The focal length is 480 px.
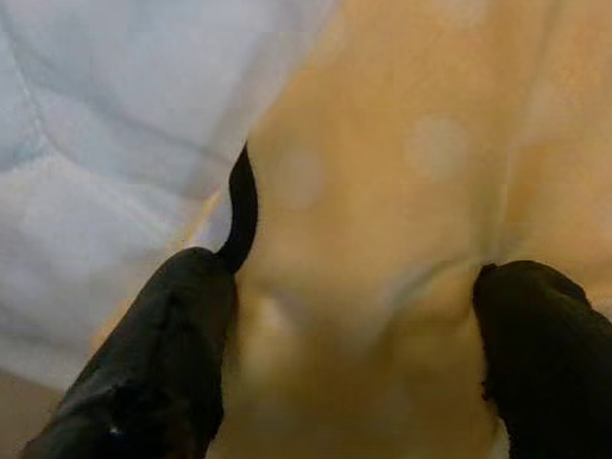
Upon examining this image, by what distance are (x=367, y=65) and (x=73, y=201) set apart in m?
0.071

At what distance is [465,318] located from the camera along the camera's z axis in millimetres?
91

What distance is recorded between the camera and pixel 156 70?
0.093 m

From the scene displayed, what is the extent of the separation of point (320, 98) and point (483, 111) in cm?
2.9

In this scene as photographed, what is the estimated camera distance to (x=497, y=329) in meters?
0.085

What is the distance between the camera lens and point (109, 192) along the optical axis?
0.105m

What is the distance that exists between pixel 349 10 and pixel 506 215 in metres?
0.047

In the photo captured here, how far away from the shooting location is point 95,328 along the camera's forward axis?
0.109 m

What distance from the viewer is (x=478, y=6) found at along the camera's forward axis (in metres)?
0.084

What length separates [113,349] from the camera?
0.069 metres

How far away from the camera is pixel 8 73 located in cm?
10.1

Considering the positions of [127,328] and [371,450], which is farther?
[371,450]

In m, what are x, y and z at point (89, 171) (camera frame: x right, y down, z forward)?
(-0.047, -0.012, 0.106)

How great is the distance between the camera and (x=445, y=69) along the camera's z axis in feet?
0.274

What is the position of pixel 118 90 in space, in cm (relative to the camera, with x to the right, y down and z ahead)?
(-3.7, -2.7, 9.6)

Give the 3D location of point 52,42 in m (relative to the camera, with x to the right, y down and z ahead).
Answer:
(-0.049, -0.037, 0.096)

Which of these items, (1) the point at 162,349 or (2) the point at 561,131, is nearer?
(1) the point at 162,349

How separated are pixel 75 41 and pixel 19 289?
6.6 centimetres

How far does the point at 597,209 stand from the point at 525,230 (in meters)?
0.014
